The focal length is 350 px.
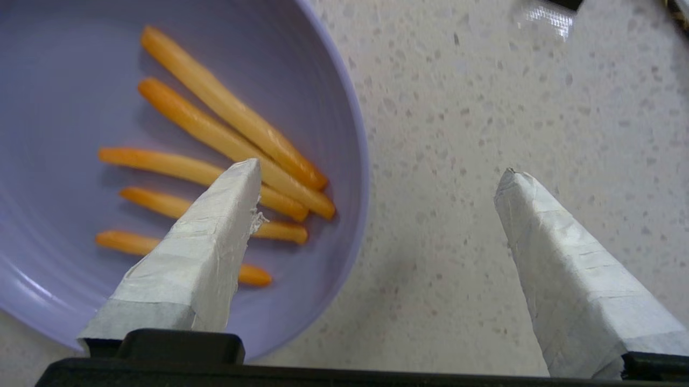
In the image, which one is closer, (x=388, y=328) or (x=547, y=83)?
(x=547, y=83)

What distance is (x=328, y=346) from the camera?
19.1 centimetres

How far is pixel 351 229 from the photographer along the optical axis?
0.15 metres

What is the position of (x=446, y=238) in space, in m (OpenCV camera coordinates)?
(0.048, 0.022, 0.166)

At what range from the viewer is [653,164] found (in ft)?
0.48

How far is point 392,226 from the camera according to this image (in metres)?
0.17

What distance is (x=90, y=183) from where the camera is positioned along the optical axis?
163 mm

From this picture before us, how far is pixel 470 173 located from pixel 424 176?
2.0cm

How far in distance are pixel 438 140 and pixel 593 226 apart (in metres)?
0.08

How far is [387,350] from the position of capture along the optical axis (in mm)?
190

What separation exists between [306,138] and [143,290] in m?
0.09

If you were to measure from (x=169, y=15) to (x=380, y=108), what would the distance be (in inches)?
3.67

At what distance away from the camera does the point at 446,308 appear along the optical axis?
0.18 meters

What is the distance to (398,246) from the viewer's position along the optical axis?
16.9cm

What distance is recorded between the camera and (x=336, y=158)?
0.487 feet

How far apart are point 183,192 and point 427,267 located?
0.12 m

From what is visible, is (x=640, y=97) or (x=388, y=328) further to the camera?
(x=388, y=328)

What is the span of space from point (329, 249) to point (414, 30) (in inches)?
3.89

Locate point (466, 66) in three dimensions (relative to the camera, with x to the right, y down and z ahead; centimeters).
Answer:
(4.9, -5.2, 14.0)

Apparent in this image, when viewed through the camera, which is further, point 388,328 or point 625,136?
point 388,328

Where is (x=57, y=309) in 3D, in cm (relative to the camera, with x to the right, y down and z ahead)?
(-14.2, 5.7, 16.8)
